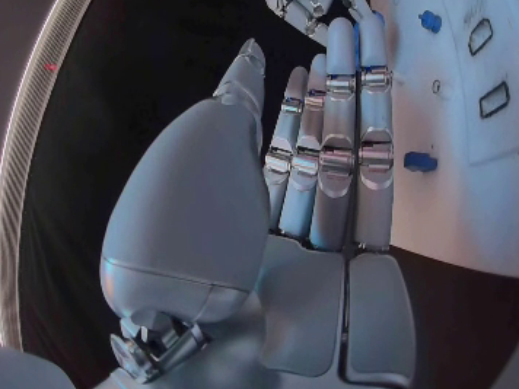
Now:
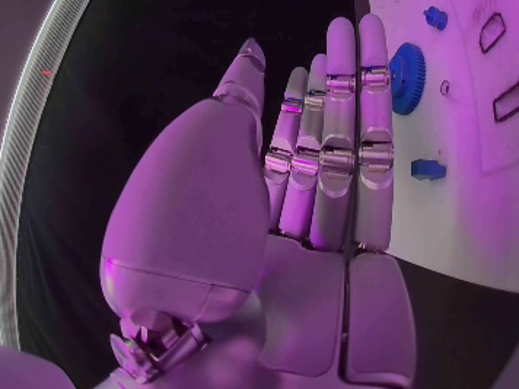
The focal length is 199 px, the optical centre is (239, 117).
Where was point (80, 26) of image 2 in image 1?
[84, 21]
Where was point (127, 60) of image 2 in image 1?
[131, 55]
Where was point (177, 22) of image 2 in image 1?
[181, 19]
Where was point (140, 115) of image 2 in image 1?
[144, 110]
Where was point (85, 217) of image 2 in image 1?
[88, 210]
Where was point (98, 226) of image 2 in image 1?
[101, 219]
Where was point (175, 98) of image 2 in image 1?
[179, 93]
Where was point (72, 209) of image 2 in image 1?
[75, 201]
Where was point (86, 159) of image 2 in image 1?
[90, 153]
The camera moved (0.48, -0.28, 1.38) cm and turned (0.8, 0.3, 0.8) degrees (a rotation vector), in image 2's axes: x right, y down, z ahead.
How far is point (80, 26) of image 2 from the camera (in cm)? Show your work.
Match in image 1: (84, 21)
Lens distortion: too large to triangulate
Estimated depth ≈ 90.2 cm
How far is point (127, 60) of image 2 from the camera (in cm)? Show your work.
Match in image 1: (131, 55)
Lens distortion: too large to triangulate
Estimated depth ≈ 77.8 cm
